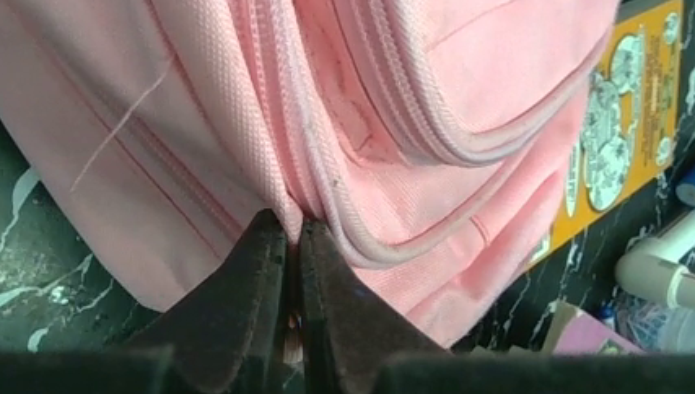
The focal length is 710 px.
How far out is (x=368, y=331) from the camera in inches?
3.43

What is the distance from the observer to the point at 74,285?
0.260 m

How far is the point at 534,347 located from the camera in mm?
514

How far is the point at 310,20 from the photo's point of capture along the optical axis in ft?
0.505

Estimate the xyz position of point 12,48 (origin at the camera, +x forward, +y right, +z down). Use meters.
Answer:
(0.157, -0.078, -0.035)

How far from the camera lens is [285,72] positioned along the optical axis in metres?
0.127

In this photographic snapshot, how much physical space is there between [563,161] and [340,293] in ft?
0.634

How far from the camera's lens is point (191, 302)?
0.096 m

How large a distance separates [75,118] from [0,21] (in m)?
0.027

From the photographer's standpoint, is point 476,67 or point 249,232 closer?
point 249,232

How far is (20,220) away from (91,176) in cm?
8.6

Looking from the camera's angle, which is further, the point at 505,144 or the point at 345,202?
the point at 505,144

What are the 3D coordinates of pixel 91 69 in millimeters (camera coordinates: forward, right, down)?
(138, -52, -26)

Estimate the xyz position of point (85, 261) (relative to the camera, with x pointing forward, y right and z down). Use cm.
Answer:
(26.1, -9.9, 2.4)

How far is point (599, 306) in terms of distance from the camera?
0.570m

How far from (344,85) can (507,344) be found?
36.5 cm

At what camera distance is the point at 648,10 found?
1.501 ft

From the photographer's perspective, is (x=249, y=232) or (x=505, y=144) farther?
(x=505, y=144)

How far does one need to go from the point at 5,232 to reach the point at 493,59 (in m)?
0.176

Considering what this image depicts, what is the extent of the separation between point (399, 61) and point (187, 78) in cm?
4.8

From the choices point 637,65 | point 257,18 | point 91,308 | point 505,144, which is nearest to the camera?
point 257,18

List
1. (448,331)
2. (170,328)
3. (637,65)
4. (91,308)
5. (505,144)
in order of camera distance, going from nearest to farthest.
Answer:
(170,328)
(505,144)
(448,331)
(91,308)
(637,65)

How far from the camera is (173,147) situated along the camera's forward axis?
0.146m
